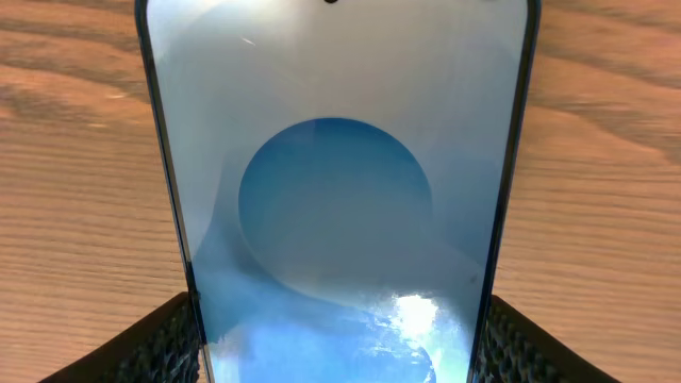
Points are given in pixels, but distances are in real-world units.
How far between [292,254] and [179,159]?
0.04 meters

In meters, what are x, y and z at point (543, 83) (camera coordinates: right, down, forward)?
(0.064, -0.034, 0.109)

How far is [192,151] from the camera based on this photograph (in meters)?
0.08

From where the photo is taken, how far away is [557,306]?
0.14m

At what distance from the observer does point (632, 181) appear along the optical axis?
4.66 inches

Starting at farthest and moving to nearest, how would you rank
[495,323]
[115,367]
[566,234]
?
[566,234] → [495,323] → [115,367]

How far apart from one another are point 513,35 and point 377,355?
85 millimetres

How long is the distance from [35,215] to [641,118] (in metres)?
0.21

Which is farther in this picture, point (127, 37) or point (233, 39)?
point (127, 37)

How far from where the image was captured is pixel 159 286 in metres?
0.14

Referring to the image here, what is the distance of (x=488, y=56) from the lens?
0.07m

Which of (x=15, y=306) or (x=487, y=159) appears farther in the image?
(x=15, y=306)

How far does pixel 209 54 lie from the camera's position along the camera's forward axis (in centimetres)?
7.3

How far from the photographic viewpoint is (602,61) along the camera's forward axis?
106mm

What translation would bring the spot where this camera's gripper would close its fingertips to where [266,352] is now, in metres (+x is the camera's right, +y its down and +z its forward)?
(-0.020, 0.011, 0.000)

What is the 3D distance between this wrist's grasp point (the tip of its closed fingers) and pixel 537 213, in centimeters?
8.0

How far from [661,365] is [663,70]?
12.0 centimetres

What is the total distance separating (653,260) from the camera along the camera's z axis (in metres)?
0.13

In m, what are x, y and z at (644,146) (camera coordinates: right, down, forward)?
(0.101, -0.015, 0.115)

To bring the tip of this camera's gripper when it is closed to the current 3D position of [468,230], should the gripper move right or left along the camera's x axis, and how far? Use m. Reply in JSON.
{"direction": "right", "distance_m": 0.032}

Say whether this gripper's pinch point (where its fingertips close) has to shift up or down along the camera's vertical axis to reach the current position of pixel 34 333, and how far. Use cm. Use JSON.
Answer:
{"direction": "down", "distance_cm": 2.6}

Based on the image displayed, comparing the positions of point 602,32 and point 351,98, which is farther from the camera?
point 602,32

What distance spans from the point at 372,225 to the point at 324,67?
0.124ft

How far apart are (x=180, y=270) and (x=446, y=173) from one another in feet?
0.35

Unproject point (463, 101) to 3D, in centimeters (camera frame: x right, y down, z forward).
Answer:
(2.6, -2.0, 7.5)

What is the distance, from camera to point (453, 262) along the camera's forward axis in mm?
86

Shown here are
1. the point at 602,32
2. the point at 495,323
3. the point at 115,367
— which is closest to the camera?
the point at 115,367
